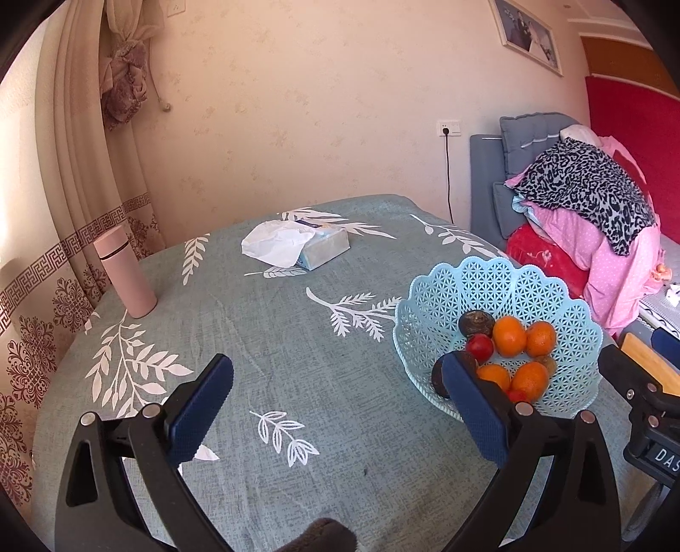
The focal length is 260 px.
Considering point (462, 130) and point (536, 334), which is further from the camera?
point (462, 130)

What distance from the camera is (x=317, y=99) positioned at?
951 millimetres

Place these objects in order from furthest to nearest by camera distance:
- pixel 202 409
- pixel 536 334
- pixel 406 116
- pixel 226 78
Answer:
pixel 406 116
pixel 226 78
pixel 536 334
pixel 202 409

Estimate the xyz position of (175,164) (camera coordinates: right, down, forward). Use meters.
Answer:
(-0.688, -0.495, 0.882)

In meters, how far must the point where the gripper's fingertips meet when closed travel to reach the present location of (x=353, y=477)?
0.119

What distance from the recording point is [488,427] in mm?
63

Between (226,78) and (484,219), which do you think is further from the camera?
(484,219)

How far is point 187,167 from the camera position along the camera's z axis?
2.980 ft

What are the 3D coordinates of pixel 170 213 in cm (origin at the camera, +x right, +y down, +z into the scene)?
(-74.0, -29.6, 96.7)

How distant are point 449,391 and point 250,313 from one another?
297 mm

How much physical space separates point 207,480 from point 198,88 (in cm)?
123.5

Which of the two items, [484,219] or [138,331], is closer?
[138,331]

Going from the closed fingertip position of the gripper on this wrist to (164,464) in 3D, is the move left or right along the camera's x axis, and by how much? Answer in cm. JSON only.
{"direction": "left", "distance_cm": 4.2}

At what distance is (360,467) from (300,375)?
0.115m

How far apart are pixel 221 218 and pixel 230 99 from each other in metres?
0.539

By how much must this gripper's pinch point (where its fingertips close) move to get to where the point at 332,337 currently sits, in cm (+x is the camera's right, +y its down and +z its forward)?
(-0.4, 3.0, 16.1)

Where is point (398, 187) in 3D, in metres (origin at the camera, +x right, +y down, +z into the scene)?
(0.319, -0.482, 1.273)

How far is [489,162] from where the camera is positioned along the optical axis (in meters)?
1.252

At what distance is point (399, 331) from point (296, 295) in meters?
0.183

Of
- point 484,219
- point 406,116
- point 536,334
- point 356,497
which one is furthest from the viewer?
point 484,219

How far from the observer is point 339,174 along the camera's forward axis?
45.29 inches

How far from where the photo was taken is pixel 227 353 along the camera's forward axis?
0.289 m

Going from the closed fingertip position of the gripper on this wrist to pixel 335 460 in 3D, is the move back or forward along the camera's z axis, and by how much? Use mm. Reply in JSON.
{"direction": "forward", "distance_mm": 43}

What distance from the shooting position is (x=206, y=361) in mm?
280

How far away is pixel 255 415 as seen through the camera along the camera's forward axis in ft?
0.708

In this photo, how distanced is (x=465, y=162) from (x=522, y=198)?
415 mm

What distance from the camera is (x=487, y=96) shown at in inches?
45.02
